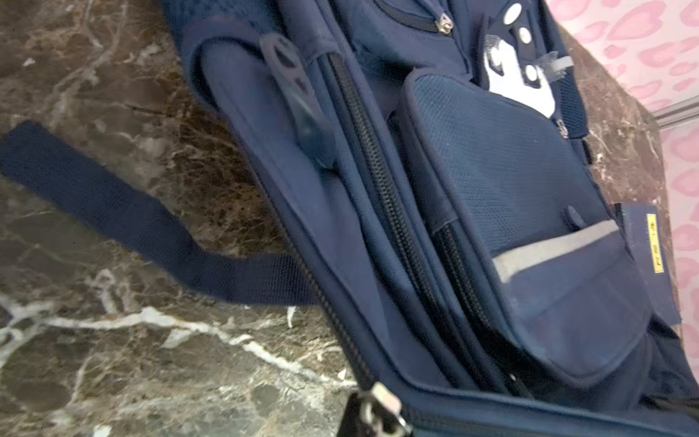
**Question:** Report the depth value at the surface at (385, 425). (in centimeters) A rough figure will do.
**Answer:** About 7 centimeters from the camera.

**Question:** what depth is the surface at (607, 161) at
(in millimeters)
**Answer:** Approximately 480 millimeters.

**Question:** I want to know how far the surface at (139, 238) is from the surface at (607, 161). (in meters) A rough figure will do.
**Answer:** Just about 0.61 meters.

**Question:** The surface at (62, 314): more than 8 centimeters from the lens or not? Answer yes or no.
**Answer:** Yes.

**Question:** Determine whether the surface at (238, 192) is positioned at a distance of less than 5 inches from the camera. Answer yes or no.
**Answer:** No.

